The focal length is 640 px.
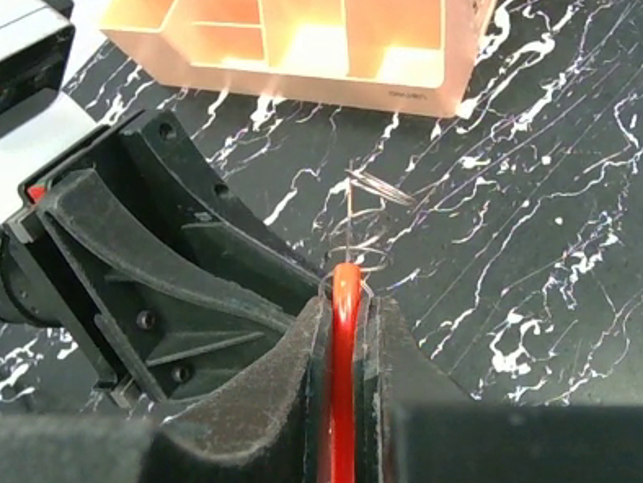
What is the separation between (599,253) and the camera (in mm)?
403

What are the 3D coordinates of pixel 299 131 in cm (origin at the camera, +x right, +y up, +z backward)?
(-1.8, 9.5, -55.9)

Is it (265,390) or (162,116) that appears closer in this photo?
(265,390)

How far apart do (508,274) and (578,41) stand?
194 millimetres

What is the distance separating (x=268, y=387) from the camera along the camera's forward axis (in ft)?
0.316

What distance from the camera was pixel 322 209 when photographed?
1.689ft

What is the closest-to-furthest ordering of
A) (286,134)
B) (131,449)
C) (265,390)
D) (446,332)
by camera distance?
(131,449)
(265,390)
(446,332)
(286,134)

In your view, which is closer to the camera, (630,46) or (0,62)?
(0,62)

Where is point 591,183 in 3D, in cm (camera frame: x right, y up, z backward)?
(18.5, 4.0, -42.3)

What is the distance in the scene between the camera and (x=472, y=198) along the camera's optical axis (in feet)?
1.510

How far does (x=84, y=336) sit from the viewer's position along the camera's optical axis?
25.6 centimetres

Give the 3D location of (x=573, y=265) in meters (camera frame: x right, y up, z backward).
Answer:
(0.165, -0.016, -0.408)

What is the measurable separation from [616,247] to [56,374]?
1.528 feet

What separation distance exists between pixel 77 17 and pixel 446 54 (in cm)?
46.8

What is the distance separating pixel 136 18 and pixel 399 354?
580 mm

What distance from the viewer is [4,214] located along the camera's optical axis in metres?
0.238

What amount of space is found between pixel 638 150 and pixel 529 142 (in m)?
0.076

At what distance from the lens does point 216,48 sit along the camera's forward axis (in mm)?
588

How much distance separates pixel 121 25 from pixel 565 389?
491mm

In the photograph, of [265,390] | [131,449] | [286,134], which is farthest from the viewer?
[286,134]

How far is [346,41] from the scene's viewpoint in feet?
1.618

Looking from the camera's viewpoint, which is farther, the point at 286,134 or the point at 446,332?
the point at 286,134

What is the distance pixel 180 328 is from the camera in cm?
26.0
